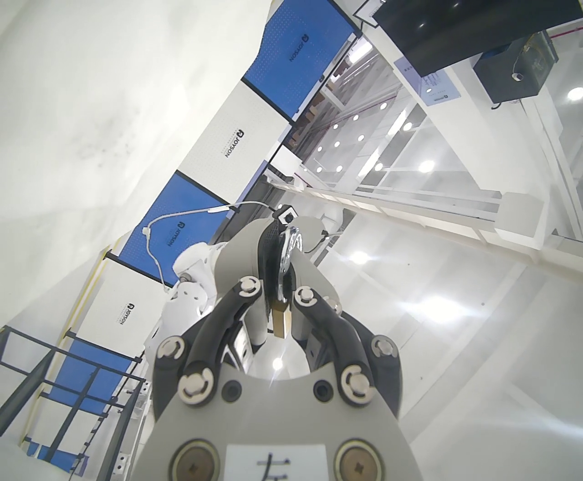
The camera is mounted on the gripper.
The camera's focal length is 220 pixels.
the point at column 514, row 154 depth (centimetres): 274
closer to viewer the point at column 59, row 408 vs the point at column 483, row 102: point at column 483, row 102
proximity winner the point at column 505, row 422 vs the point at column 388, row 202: point at column 505, row 422
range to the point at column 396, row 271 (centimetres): 692
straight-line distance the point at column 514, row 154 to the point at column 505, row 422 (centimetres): 505
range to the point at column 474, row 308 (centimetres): 502
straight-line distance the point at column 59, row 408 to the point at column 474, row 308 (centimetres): 915
